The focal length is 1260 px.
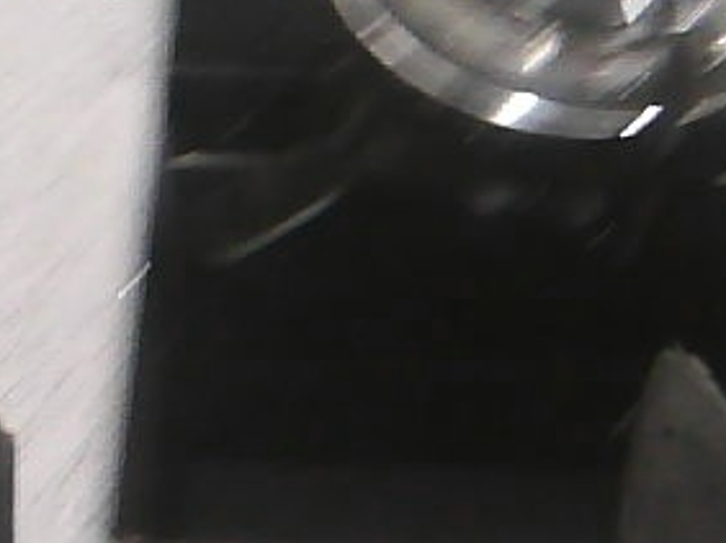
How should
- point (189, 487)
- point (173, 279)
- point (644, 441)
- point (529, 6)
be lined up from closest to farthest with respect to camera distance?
1. point (644, 441)
2. point (189, 487)
3. point (173, 279)
4. point (529, 6)

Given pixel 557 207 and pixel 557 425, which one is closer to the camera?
pixel 557 425

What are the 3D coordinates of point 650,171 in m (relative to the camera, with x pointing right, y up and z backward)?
(0.094, 0.033, -0.414)

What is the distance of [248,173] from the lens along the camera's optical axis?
0.408m

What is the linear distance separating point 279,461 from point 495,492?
6.1 cm

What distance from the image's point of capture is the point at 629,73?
0.422 meters

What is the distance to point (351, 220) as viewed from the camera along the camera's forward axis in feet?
1.312

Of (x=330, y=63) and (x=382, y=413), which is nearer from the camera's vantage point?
(x=382, y=413)

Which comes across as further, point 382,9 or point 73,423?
point 382,9

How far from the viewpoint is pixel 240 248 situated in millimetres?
393

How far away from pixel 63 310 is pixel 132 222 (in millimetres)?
36

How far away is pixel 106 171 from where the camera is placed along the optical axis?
0.407m

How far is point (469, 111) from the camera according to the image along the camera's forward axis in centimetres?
42.1

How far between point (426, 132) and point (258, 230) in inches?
2.66

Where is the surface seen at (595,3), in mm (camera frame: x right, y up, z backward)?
(77, 88, -413)

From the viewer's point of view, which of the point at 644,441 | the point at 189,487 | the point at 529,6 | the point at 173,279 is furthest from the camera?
the point at 529,6

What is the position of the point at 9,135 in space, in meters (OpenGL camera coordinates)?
(-0.116, 0.045, -0.413)

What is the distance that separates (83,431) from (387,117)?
0.145 metres

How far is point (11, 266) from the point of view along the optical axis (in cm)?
38.7

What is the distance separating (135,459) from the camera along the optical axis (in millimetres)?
355

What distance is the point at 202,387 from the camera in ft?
1.205

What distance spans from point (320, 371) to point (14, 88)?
0.487 feet

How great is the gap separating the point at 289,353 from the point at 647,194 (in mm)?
129
